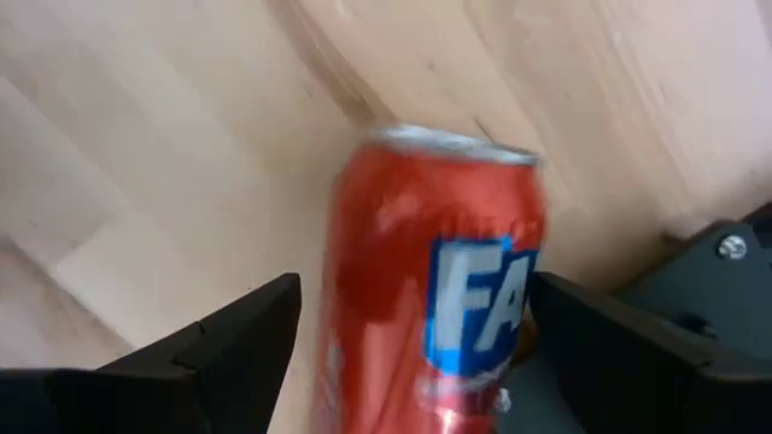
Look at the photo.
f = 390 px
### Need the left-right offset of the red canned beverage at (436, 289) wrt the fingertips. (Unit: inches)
right: 0.1

